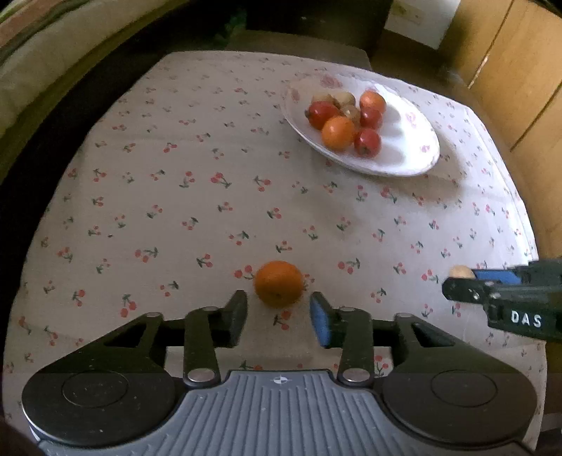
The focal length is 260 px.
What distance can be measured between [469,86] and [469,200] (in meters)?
1.038

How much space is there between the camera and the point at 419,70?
101.7 cm

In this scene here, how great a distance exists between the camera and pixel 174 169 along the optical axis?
22.5 cm

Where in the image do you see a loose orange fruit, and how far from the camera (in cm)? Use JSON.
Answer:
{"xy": [279, 283], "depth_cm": 15.4}

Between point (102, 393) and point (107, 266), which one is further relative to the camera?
point (107, 266)

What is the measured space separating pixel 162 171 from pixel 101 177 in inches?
2.55

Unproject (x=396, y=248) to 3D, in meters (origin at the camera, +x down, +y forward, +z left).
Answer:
(0.010, 0.217, -0.104)

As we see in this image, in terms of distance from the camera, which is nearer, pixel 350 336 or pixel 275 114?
pixel 350 336

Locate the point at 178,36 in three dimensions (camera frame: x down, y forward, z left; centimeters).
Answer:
(-40.0, 38.1, 20.3)

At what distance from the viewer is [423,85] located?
0.942 meters

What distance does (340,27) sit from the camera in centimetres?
76.6

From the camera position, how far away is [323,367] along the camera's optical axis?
6.54 inches

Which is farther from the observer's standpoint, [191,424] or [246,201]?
[246,201]

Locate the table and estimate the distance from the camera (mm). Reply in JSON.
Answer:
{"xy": [176, 210], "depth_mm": 206}

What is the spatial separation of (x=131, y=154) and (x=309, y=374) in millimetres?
256

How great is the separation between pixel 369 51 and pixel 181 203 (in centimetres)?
107.4

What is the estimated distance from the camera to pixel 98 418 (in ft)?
0.120

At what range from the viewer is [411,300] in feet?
0.645

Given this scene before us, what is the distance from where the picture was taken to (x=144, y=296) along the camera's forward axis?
17.2 cm
